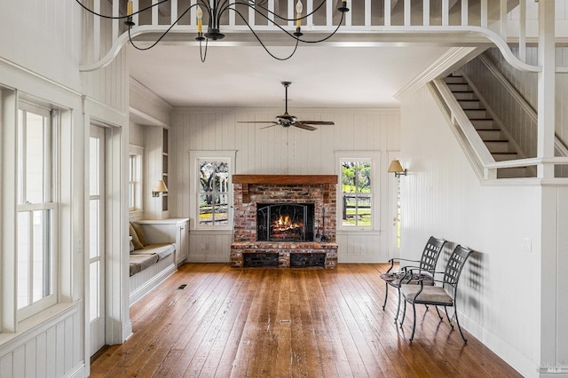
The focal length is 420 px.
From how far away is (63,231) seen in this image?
127 inches

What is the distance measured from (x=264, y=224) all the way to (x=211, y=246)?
122 cm

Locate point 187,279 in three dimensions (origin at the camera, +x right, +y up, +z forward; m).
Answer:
(-1.64, -1.53, 7.12)

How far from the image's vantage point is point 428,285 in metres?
4.89

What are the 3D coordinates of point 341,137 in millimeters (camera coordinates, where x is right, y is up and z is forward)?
(1181, 1053, 8625)

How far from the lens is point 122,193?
13.6ft

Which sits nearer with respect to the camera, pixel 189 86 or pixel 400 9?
pixel 400 9

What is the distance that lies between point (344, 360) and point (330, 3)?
10.0ft

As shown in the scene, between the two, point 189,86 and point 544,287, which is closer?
point 544,287

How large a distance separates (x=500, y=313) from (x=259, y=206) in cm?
530

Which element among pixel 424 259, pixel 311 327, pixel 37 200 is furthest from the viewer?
pixel 424 259

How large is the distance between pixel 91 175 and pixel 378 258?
6.28 m

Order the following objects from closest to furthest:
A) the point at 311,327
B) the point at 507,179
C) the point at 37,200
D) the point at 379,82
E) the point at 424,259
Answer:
the point at 37,200, the point at 507,179, the point at 311,327, the point at 424,259, the point at 379,82

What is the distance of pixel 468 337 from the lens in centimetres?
438

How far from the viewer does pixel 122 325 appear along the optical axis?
416cm

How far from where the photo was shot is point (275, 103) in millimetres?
8203

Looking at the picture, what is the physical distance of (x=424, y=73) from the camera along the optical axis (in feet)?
18.8

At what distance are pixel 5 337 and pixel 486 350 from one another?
397 cm

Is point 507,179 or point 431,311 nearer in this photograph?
point 507,179

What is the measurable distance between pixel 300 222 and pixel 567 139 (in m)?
4.86

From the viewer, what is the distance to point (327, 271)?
784cm

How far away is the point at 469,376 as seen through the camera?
135 inches

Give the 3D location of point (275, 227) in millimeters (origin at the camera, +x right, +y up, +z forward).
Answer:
(-172, -789, 8547)
